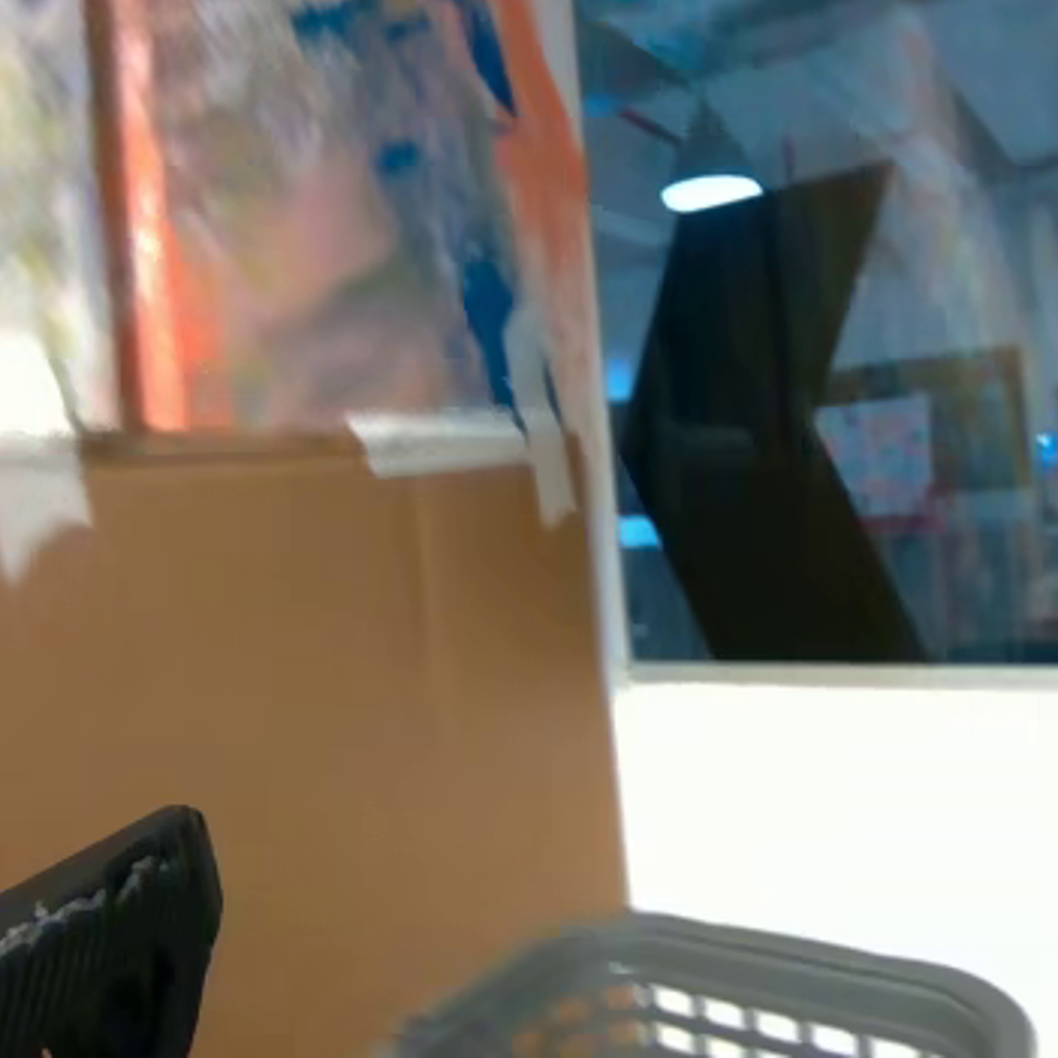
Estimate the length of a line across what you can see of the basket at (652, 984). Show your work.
Physical size ≈ 28.8 cm
Opposite edges: (474, 987), (993, 987)
Size in pixels = 993 - 474 = 519 px
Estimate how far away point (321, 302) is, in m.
0.653
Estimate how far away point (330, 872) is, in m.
0.639
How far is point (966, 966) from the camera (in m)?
0.788
